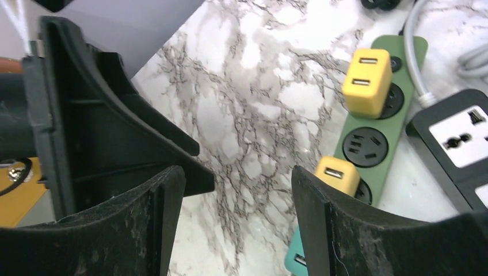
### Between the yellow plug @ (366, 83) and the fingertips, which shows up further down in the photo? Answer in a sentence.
In the photo, the fingertips appear further down.

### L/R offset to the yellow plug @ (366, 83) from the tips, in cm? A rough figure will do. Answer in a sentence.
Laterally, the yellow plug @ (366, 83) lies away from the gripper tips by 10 centimetres right.

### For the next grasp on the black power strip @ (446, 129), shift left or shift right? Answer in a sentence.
From the hand's current position, the black power strip @ (446, 129) is to the right.

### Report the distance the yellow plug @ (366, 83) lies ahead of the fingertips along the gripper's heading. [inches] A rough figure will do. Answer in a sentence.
For the fingertips to be even with the yellow plug @ (366, 83), the arm must advance 3 inches.

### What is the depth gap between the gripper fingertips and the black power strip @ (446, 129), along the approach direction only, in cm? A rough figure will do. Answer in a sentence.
Moving straight along its axis, the tool tip reaches the level of the black power strip @ (446, 129) after 4 centimetres.

